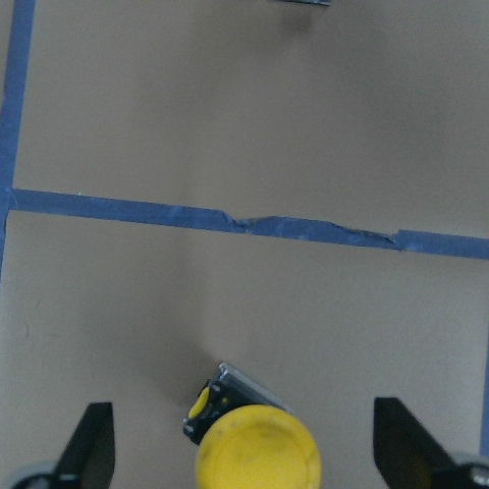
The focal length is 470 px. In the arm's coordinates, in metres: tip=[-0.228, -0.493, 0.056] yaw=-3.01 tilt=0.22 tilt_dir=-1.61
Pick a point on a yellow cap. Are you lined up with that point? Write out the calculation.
Yellow cap: pixel (257, 447)
Going straight down, the gripper lands at: (240, 416)
Error right in the picture ~ 0.002 m
Error up in the picture ~ -0.004 m
Picture right, in the arm's axes = (cos(yaw), sin(yaw)) = (cos(-3.01), sin(-3.01)) = (-0.991, -0.131)
Picture up, in the arm's axes = (-sin(yaw), cos(yaw)) = (0.131, -0.991)
Move = error right * picture right + error up * picture up = 0.002 * (-0.991, -0.131) + (-0.004) * (0.131, -0.991) = (-0.003, 0.004) m
New position = tip + move = (-0.228, -0.493) + (-0.003, 0.004) = (-0.231, -0.489) m
Length of the move = sqrt((-0.003)**2 + 0.004**2) = 0.005 m
Lined up (within 0.02 m)? 0.005 < 0.02, so yes
